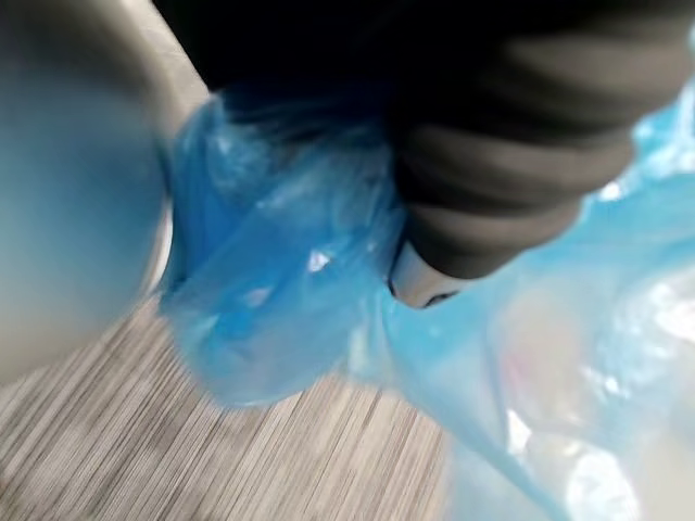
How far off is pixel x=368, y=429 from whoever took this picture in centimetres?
71.5 centimeters.
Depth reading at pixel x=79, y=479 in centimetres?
45.3 centimeters or so.
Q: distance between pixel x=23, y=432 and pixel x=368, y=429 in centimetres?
Looks like 56.3 centimeters.
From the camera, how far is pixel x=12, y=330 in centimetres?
Maybe 10.9 centimeters.
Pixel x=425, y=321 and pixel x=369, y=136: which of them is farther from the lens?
Pixel x=425, y=321 is deeper.
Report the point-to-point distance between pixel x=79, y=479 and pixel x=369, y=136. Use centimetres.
~63.4 centimeters
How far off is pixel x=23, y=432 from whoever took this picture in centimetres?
The camera is 42.2 centimeters from pixel x=23, y=432.
